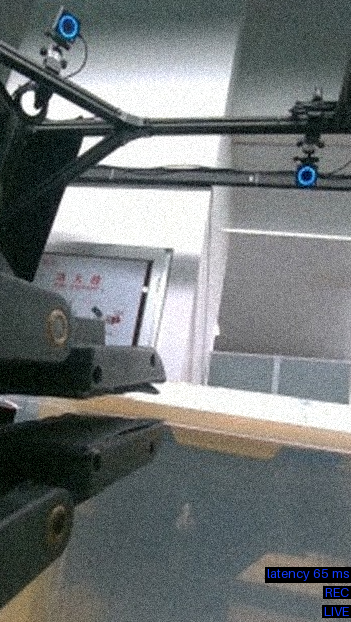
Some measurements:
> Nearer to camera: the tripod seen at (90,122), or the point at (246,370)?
tripod seen at (90,122)
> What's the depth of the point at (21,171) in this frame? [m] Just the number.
1.48
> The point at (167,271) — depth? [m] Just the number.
1.55
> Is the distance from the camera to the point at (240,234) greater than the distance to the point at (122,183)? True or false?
True
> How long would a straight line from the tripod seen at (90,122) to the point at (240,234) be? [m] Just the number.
0.98
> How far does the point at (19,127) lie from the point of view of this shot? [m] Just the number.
1.48
